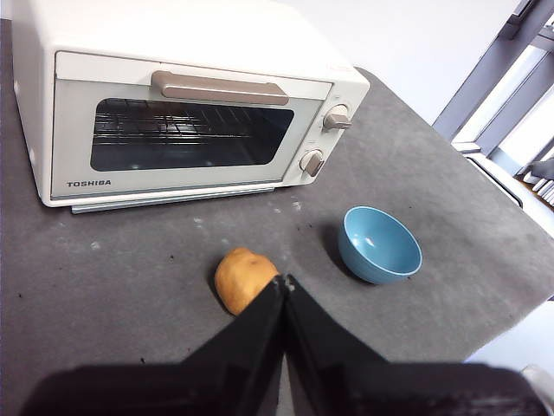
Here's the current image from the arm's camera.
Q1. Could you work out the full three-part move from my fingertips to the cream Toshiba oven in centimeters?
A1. Left: 11.9cm; up: 3.5cm; forward: 28.0cm

